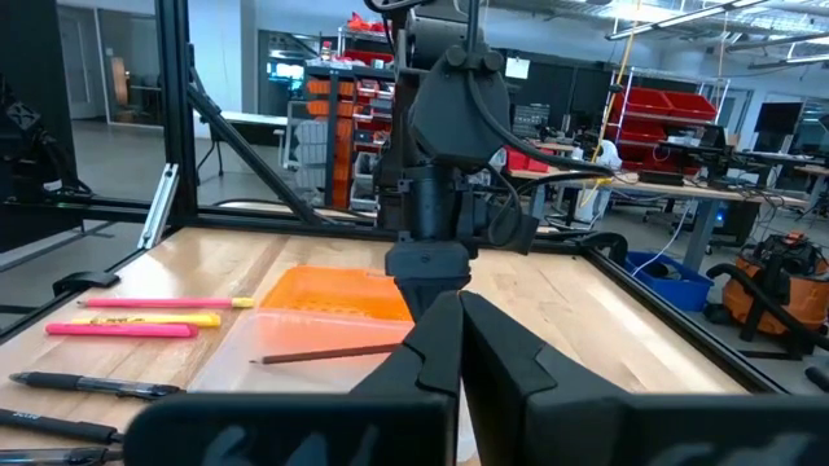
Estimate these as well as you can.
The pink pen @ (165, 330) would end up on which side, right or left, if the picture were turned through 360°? Left
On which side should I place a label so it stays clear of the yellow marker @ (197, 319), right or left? Right
